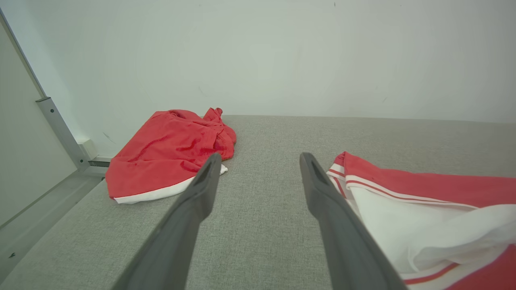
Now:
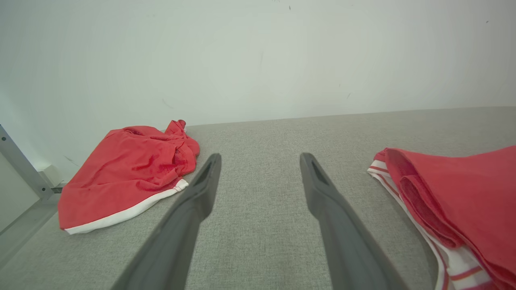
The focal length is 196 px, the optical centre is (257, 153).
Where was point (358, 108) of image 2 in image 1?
[394, 113]
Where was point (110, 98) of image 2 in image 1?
[150, 81]
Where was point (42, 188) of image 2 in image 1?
[81, 160]
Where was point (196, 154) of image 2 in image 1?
[234, 142]
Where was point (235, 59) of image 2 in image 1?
[274, 52]
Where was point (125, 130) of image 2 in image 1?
[171, 113]
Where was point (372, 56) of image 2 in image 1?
[417, 60]
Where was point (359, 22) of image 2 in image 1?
[408, 23]
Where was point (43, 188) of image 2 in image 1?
[81, 160]
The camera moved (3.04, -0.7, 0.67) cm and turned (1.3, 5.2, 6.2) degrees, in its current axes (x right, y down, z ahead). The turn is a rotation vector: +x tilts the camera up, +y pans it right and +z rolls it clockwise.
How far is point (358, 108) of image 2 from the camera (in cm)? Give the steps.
In image 1: (394, 113)
Lens distortion: small
With the camera's turn undone = (394, 113) rotated by (-1.3, -5.2, -6.2) degrees = (364, 107)
Disparity in x = 364 - 358 = 6 px, too small to triangulate
Estimated depth: about 63.1 cm
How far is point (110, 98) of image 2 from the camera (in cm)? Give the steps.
In image 1: (150, 81)
Lens distortion: small
With the camera's turn undone = (150, 81) rotated by (-1.3, -5.2, -6.2) degrees = (119, 96)
Disparity in x = 119 - 110 = 9 px, too small to triangulate
Estimated depth: about 61.2 cm
